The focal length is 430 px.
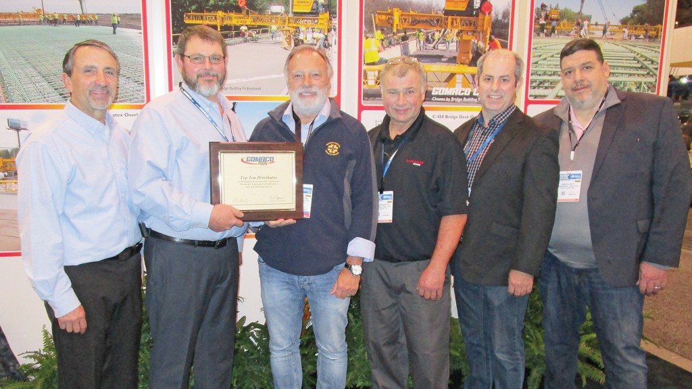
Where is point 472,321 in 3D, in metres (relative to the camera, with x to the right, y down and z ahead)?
(0.73, 0.74, 2.49)

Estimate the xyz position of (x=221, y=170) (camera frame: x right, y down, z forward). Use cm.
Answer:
(-58, -11, 202)

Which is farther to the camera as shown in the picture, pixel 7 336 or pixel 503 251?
pixel 7 336

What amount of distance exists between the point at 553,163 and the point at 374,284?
1.15m

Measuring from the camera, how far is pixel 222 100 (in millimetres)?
2330

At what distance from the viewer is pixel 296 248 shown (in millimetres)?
2223

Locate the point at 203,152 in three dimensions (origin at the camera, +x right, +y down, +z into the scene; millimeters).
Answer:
(-692, -201, 2090)

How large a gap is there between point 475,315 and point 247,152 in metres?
1.56

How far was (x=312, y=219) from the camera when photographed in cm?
222

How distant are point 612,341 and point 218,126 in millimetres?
2356

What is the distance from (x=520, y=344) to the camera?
2.37 metres

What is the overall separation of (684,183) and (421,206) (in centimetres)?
133

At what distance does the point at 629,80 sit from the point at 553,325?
279 cm

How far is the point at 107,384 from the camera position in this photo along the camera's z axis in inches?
85.1

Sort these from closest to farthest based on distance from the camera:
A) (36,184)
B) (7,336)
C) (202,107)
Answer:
(36,184)
(202,107)
(7,336)

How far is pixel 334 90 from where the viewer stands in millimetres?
3473

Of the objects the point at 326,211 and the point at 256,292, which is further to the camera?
the point at 256,292

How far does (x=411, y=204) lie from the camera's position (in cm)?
230

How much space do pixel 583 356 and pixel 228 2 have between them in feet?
12.8

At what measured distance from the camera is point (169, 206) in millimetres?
1943

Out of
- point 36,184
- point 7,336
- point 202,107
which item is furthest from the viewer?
point 7,336

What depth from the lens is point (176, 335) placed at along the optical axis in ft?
7.00

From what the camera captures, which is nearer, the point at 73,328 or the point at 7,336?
the point at 73,328
